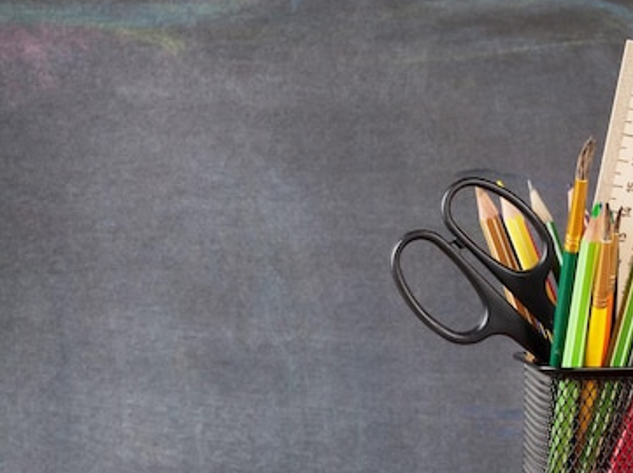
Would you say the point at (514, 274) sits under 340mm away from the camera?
no

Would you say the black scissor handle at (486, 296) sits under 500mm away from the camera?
no

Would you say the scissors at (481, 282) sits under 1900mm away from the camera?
yes

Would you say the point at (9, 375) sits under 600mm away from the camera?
no

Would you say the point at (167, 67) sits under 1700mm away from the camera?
yes

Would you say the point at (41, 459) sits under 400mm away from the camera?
no

